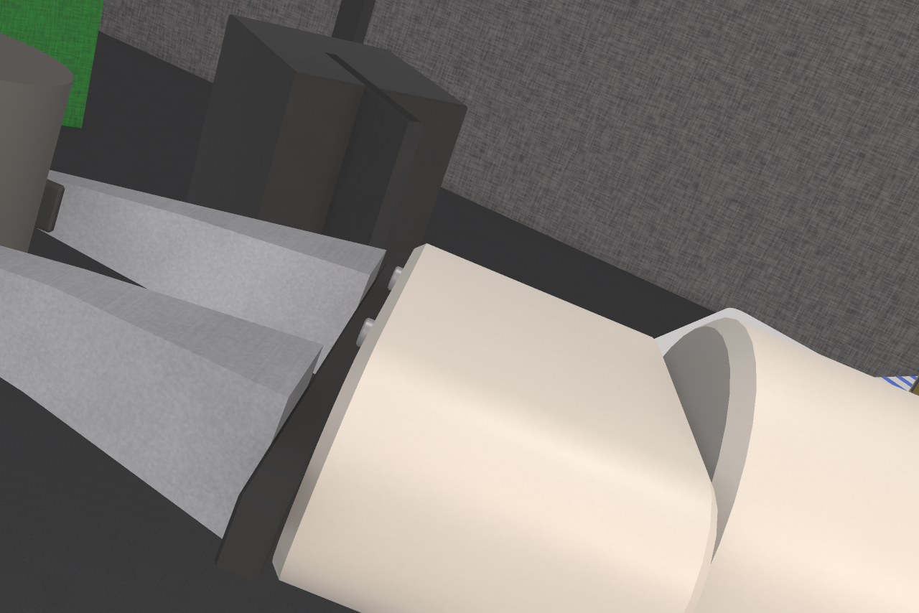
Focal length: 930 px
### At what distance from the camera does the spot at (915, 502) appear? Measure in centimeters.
14.4

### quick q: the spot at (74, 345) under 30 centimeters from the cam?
yes

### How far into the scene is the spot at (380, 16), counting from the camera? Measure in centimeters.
331.0

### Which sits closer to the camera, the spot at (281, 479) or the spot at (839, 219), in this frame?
spot at (281, 479)

